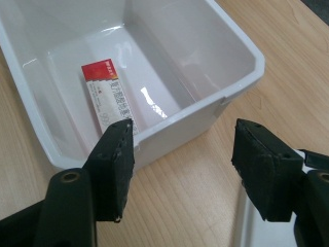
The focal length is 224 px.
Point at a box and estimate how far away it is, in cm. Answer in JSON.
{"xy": [109, 95], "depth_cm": 27.2}
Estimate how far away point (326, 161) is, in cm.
25.7
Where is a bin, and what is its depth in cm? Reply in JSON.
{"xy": [250, 66], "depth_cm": 18.9}
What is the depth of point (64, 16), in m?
0.298
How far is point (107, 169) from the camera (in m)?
0.071
